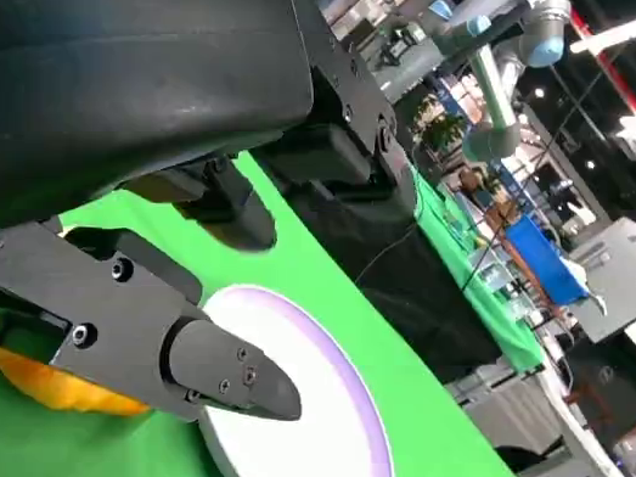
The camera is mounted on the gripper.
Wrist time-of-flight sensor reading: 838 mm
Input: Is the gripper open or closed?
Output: The gripper is open, with its fingers apart.
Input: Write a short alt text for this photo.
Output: A tilted view from a robot's wrist shows black gripper fingers above a green table, with a cluttered workshop behind.
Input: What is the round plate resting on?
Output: A green tabletop
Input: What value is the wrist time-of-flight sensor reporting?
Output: The wrist time-of-flight sensor is reporting 838 mm.
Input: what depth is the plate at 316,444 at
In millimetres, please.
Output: 343
